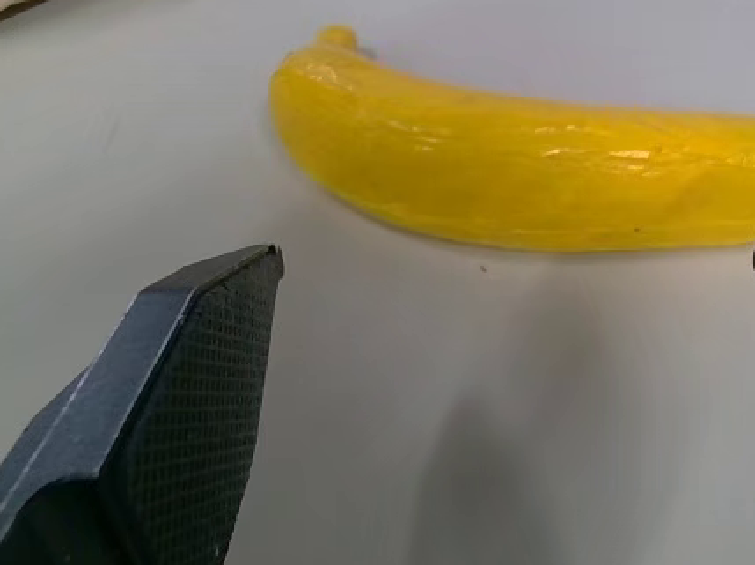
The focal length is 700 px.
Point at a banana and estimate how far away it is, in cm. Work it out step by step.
Location: (439, 159)
Edge pixels: (538, 249), (569, 105)
Size in pixels = sqrt((569 - 538)^2 + (249 - 105)^2) = 147 px
True size: about 3.2 cm
Distance from the camera = focal length * true size / size in pixels = 700 * 3.2 / 147 = 15.2 cm
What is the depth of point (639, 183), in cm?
14.6
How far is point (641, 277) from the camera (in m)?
0.156
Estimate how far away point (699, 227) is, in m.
0.152
